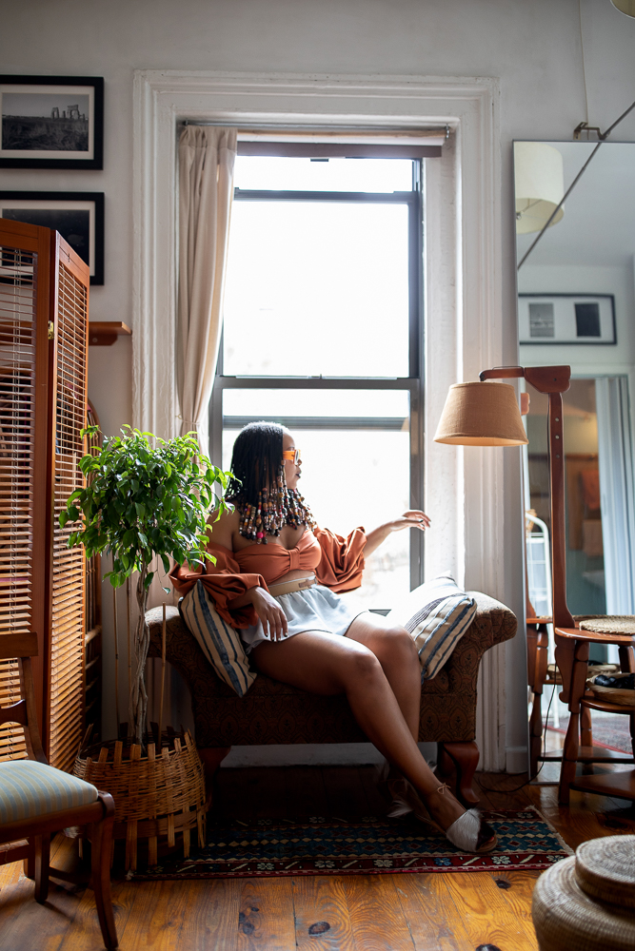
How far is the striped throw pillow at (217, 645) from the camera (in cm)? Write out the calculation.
Edges: (188, 592), (249, 687)
Real size ≈ 38.3 cm
Size in pixels = √((249 - 188)² + (687 - 592)²) = 113 px
Focal length ≈ 690 px
Distance = focal length × real size / size in pixels = 690 × 38.3 / 113 = 233.9 cm
